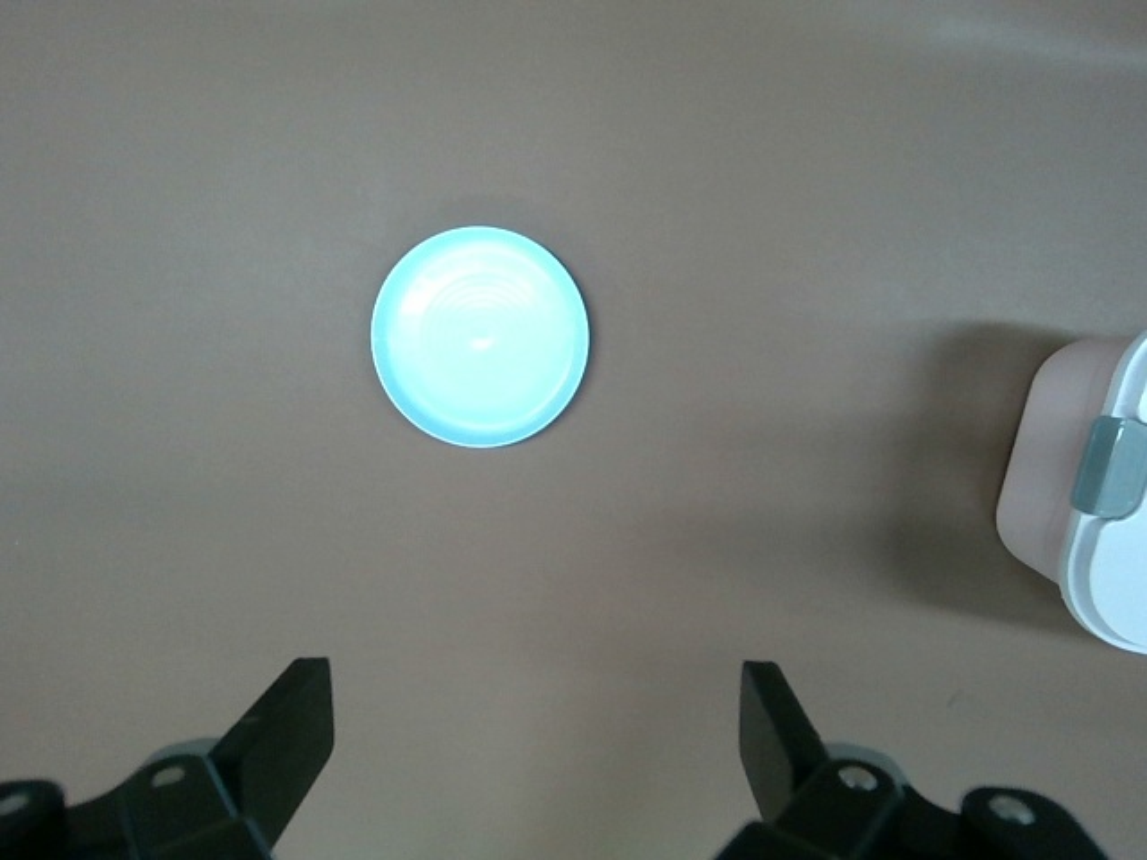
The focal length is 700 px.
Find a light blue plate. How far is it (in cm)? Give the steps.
Position in the image: (479, 326)
Edge pixels: (401, 259), (557, 415)
Size in the image = √((557 - 401)² + (415 - 259)²) = 221 px
Physical size ≈ 18.6 cm
Depth = focal length · physical size / size in the image = 700 · 18.6 / 221 = 58.9 cm
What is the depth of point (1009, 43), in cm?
55.6
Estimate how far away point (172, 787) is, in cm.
10.1
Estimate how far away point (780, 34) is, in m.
0.562
